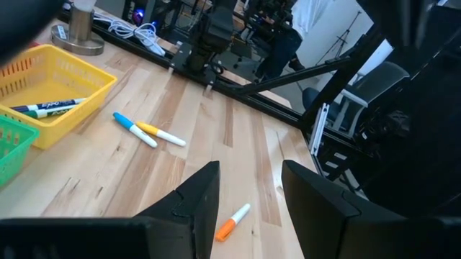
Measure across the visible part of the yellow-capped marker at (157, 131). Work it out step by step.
Physical span ≈ 8.7 cm
Edges: (136, 123), (185, 143)
Apparent span = √((185 − 136)² + (143 − 123)²) = 53 px
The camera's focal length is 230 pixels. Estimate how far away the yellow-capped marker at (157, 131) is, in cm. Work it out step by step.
Distance = focal length × physical span ÷ apparent span = 230 × 8.7 ÷ 53 = 37.8 cm
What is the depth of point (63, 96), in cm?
36.3
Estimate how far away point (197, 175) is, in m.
0.087
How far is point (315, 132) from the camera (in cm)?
63.8
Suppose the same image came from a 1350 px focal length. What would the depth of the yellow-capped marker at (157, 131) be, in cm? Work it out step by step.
Distance = focal length × physical span ÷ apparent span = 1350 × 8.7 ÷ 53 = 221.6 cm
